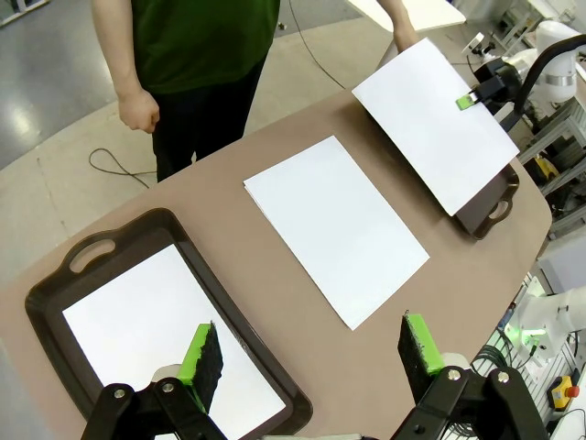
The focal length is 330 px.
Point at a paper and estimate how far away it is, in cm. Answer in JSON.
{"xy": [341, 228], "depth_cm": 56.4}
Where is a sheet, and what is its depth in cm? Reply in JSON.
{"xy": [135, 325], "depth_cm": 43.0}
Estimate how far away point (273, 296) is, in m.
0.498
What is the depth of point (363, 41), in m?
2.168
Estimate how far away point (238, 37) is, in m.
0.566
